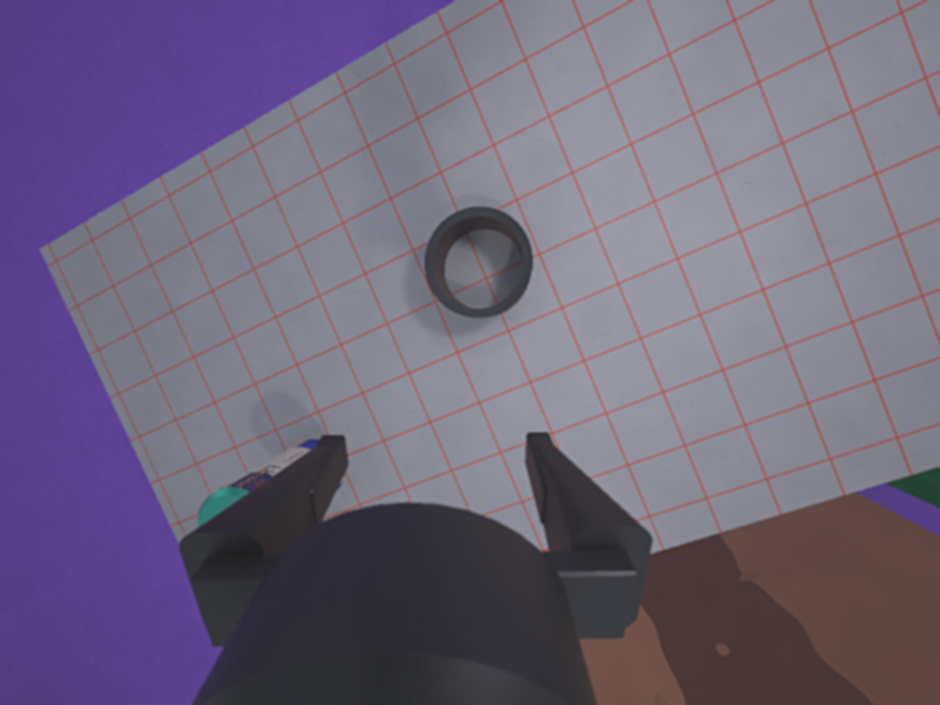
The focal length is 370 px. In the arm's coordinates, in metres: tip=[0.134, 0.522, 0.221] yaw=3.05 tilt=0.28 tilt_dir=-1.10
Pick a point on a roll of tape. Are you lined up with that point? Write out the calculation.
Roll of tape: pixel (453, 235)
Going straight down, the gripper lands at: (490, 363)
Offset right in the picture ≈ -0.032 m
Offset up in the picture ≈ 0.120 m
Picture right, in the arm's axes = (cos(yaw), sin(yaw)) = (cos(3.05), sin(3.05)) = (-0.996, 0.091)
Picture up, in the arm's axes = (-sin(yaw), cos(yaw)) = (-0.091, -0.996)
Move = offset right * picture right + offset up * picture up = -0.032 * (-0.996, 0.091) + 0.120 * (-0.091, -0.996) = (0.021, -0.122) m
Target = tip + move = (0.134, 0.522) + (0.021, -0.122) = (0.155, 0.400) m
Distance to move = sqrt(0.021^2 + (-0.122)^2) = 0.124 m
Lined up (within 0.02 m)? 0.124 >= 0.02, so no
